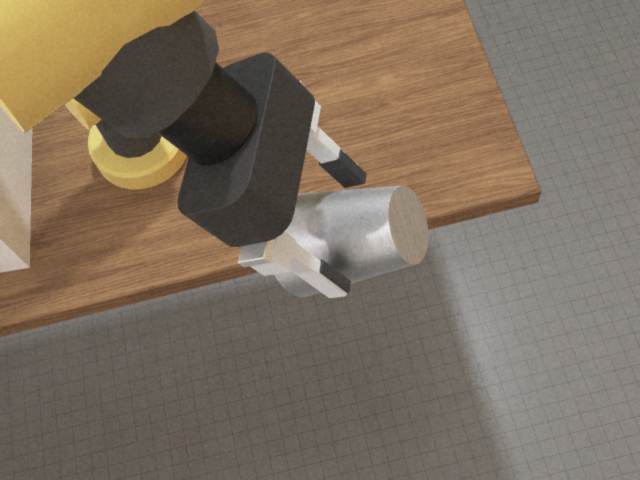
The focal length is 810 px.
(1) Say whether pixel (514, 406) sits closer to the lens than the cup located at (358, 233) does.
Solution: No.
(2) Say whether pixel (436, 347) sits closer to the lens than pixel (455, 116) does.
Solution: No.
(3) Say whether pixel (123, 159) sits closer to the lens than pixel (512, 427) does.
Solution: Yes.
(4) Please report the distance between the lens and pixel (10, 134). In m, please.
Solution: 0.938 m, roughly.
(5) Depth estimate for pixel (222, 61), please. In m, please.
Solution: I'd say 1.030 m.
